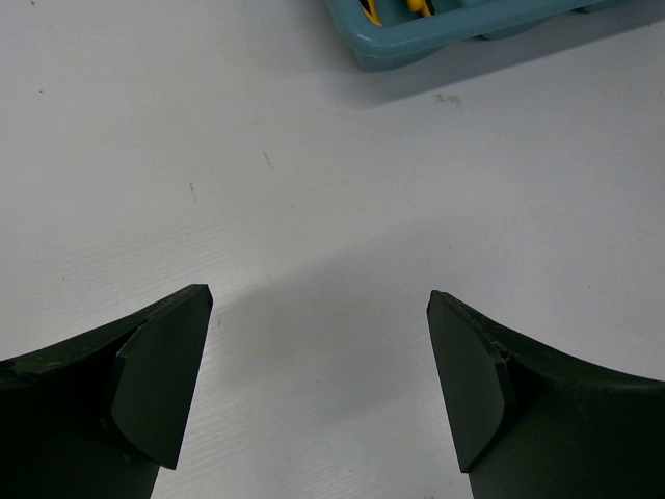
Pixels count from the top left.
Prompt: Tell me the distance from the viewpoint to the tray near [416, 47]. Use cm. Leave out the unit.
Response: 27.0

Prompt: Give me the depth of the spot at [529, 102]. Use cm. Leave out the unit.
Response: 38.8

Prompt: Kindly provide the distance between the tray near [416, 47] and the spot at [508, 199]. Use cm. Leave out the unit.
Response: 16.7

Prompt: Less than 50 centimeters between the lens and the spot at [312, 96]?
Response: Yes.

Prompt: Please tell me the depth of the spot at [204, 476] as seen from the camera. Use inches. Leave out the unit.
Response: 11.3

